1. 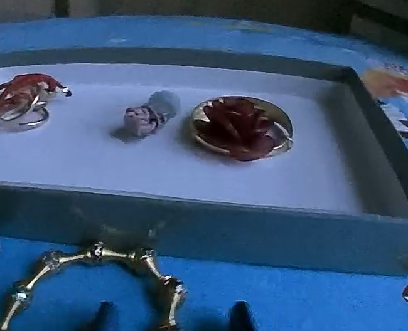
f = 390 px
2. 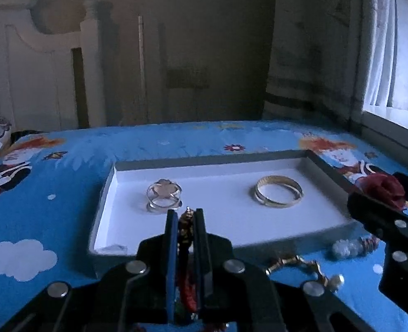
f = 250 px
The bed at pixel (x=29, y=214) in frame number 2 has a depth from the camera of 26.1 centimeters.
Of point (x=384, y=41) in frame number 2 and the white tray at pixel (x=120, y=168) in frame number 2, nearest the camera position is the white tray at pixel (x=120, y=168) in frame number 2.
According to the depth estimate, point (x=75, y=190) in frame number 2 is 31.8 centimeters from the camera.
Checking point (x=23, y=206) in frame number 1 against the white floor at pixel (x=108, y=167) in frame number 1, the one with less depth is point (x=23, y=206) in frame number 1.
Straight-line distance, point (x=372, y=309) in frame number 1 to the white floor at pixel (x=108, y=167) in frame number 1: 14.5 centimeters.
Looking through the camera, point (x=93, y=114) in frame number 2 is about 94.8 centimeters away.
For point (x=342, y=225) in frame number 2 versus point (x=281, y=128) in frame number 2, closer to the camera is point (x=342, y=225) in frame number 2.
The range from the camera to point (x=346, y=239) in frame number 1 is 13.8 centimeters.
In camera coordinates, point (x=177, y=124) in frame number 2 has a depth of 58.0 centimeters.
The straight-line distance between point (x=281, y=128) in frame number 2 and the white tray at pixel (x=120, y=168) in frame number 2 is 39.8 centimeters.
